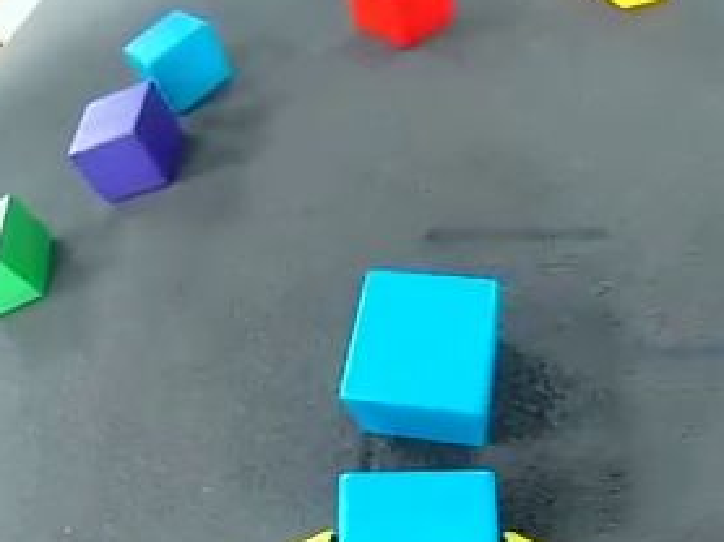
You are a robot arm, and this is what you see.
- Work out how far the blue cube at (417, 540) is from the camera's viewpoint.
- The camera is 8.8 cm from the blue cube at (417, 540).
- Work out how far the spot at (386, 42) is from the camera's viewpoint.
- The camera is 21.5 cm from the spot at (386, 42).
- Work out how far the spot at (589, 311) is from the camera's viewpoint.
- The camera is 13.7 cm from the spot at (589, 311).
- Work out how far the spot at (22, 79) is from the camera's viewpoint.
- The camera is 29.5 cm from the spot at (22, 79).
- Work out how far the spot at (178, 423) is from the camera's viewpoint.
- The camera is 14.5 cm from the spot at (178, 423).
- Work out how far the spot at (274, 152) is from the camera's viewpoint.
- The camera is 19.2 cm from the spot at (274, 152).
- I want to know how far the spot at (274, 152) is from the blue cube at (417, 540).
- About 14.3 cm.
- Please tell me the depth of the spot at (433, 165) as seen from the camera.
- Roughly 17.3 cm.
